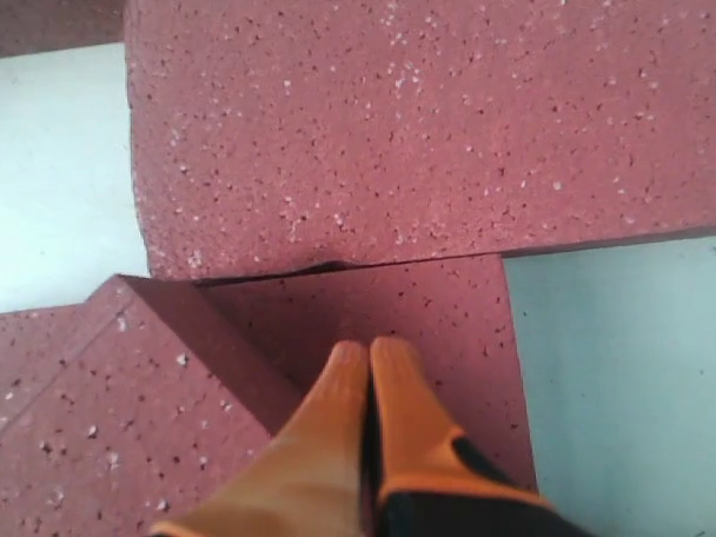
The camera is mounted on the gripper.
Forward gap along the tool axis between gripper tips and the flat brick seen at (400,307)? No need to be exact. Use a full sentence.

For the fingertips to be even with the flat brick seen at (400,307), the arm must advance 7 centimetres.

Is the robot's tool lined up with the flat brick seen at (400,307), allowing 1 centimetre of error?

No.

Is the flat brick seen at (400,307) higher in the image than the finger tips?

Yes.

